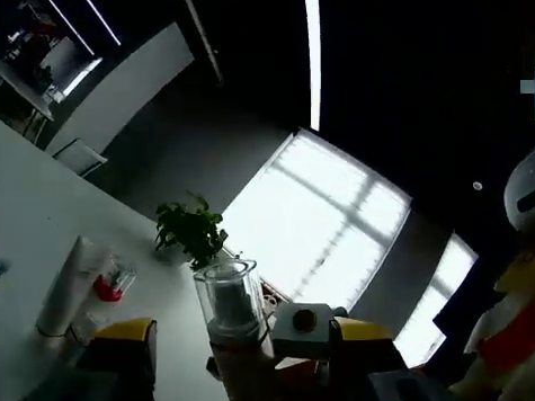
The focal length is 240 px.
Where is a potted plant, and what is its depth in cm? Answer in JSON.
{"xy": [187, 229], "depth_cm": 105.0}
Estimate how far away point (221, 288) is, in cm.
11.1
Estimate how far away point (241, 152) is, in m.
2.955
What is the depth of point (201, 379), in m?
0.413
